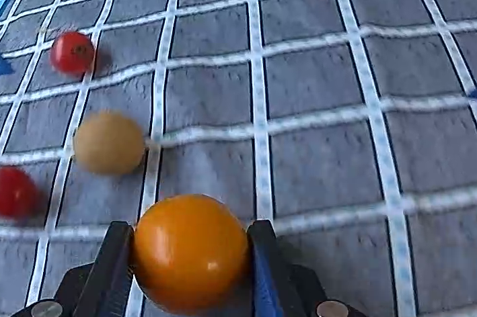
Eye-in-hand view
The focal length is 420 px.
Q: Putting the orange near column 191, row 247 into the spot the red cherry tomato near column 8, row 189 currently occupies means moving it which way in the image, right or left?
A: left
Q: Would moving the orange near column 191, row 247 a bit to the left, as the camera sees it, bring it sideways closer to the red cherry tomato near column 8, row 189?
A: yes
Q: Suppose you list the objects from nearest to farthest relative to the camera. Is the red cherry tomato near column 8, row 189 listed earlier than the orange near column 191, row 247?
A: no
